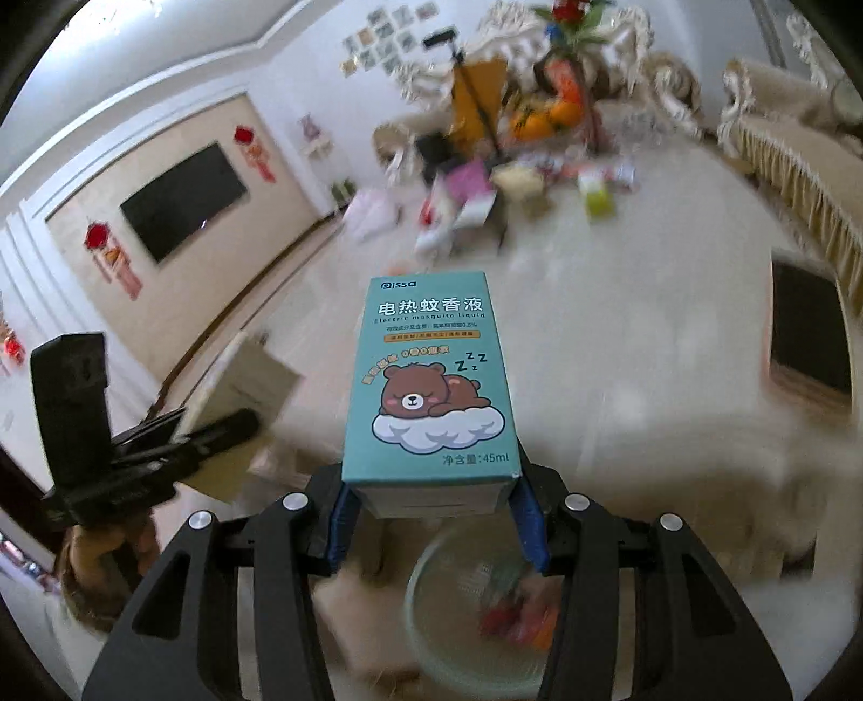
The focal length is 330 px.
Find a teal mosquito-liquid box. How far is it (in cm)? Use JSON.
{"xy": [430, 441], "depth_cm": 8.5}
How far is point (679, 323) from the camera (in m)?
0.178
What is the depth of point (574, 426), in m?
0.167
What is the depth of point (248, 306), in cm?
262.1
